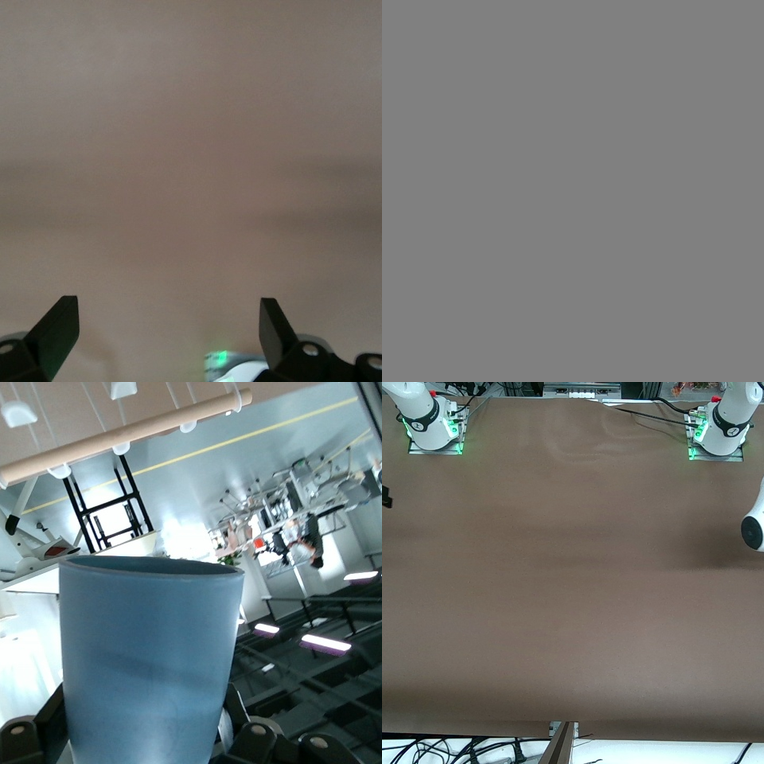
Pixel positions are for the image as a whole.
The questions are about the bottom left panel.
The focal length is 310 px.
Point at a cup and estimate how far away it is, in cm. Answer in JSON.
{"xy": [150, 653], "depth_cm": 10.4}
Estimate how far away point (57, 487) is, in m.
2.518
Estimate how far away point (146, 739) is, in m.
0.112
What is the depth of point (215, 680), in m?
0.119
